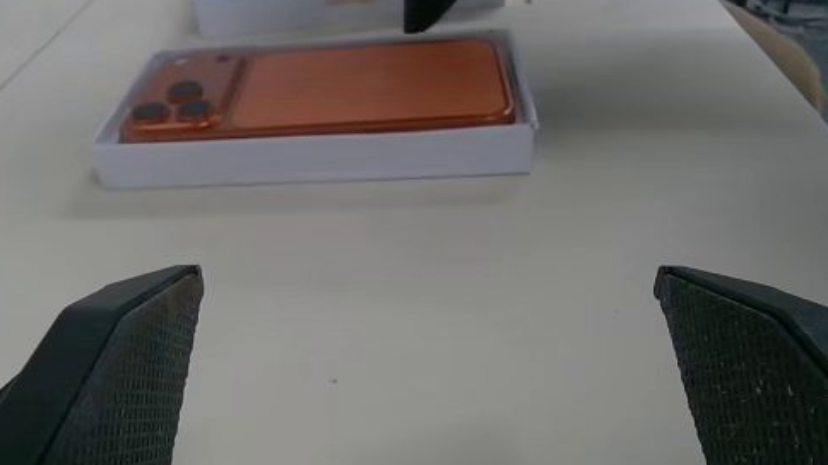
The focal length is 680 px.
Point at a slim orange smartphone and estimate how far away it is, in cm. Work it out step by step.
Pixel: (402, 84)
Edges: (135, 99), (509, 81)
Size in pixels = sqrt((509 - 135)^2 + (99 - 81)^2) = 374 px
Actual size: about 15.5 cm
Distance from the camera = focal length * actual size / size in pixels = 680 * 15.5 / 374 = 28.2 cm
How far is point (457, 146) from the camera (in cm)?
25.0
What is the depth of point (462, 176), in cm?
25.8
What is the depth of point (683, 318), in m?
0.094
